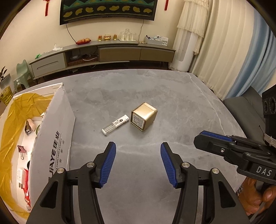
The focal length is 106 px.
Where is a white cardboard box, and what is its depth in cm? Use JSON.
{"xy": [55, 138], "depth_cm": 14.8}
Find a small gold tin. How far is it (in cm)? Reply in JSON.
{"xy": [144, 118], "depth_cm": 24.8}
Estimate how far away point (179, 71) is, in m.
0.61
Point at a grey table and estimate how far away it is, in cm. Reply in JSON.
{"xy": [172, 96], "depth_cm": 40.5}
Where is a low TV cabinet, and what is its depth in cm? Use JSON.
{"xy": [103, 52], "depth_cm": 114.3}
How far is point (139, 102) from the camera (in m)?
0.35
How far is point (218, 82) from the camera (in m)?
1.28
